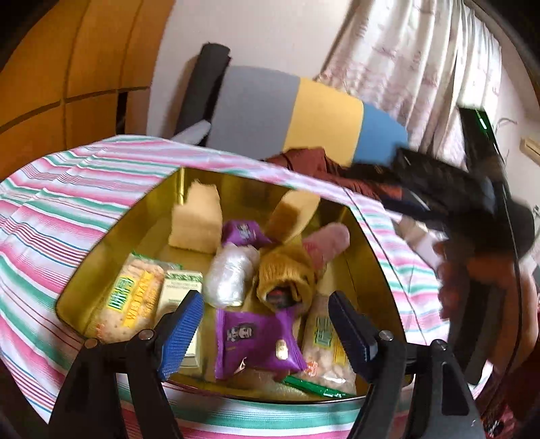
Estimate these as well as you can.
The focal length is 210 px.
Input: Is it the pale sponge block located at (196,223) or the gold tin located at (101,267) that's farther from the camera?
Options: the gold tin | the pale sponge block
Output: the pale sponge block
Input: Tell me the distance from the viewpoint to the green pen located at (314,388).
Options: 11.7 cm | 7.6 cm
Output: 11.7 cm
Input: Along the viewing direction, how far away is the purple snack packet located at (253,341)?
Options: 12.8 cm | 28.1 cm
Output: 12.8 cm
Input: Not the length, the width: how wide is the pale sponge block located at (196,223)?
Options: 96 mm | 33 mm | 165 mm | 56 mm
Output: 56 mm
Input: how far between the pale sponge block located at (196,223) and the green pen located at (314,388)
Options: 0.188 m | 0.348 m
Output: 0.188 m
